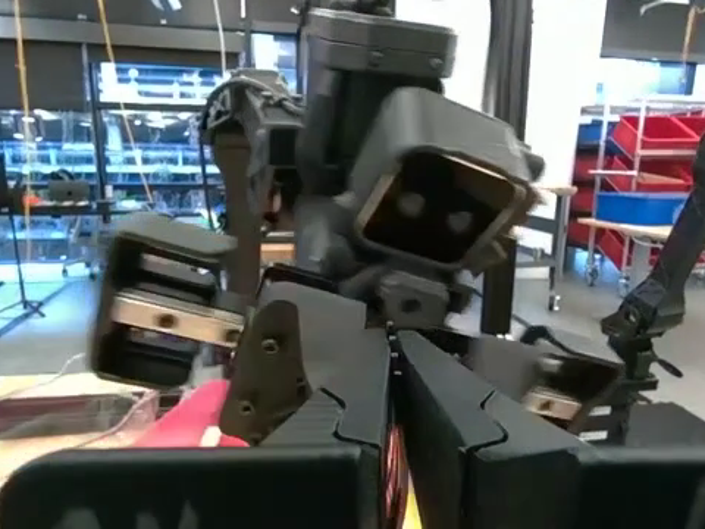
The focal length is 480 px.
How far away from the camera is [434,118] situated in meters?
0.14

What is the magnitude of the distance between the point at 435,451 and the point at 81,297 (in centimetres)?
426.9

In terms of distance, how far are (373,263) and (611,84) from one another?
5349mm

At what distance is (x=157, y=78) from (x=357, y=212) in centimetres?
450.7

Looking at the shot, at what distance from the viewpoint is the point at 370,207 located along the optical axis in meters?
0.15

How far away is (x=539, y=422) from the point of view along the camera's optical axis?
6.4cm

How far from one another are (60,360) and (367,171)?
305.0cm

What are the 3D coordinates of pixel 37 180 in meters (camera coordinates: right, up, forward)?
(-2.466, 0.662, 3.677)

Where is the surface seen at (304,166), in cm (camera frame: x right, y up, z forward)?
(-2.2, 4.5, 21.7)

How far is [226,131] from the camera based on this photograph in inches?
18.04

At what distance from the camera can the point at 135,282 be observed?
143 millimetres

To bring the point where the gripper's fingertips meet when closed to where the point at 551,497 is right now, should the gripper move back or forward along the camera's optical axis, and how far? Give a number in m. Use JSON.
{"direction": "back", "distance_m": 0.069}

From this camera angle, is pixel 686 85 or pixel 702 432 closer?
pixel 702 432

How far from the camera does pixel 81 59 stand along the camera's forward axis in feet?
12.65

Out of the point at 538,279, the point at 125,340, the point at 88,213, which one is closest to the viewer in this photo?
the point at 125,340

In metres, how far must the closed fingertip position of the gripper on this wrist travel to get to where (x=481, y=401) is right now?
0.04

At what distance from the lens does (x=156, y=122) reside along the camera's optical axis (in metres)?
4.07

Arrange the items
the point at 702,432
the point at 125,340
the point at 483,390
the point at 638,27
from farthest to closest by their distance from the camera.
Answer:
the point at 638,27 > the point at 702,432 > the point at 125,340 > the point at 483,390

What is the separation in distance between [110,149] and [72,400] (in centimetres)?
393.7

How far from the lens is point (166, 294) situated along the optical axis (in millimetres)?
145

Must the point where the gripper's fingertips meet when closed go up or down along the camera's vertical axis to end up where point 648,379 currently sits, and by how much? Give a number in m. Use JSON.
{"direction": "down", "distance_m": 0.160}

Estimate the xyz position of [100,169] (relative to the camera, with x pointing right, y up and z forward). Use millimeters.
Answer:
(-2121, 798, 3971)

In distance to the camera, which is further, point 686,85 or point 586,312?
point 686,85

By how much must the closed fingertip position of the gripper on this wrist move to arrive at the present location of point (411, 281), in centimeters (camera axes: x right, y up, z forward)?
(1.1, 1.4, 5.6)

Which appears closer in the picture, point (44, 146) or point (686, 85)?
point (44, 146)

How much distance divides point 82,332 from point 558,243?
358.2 cm

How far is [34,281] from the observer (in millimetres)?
3982
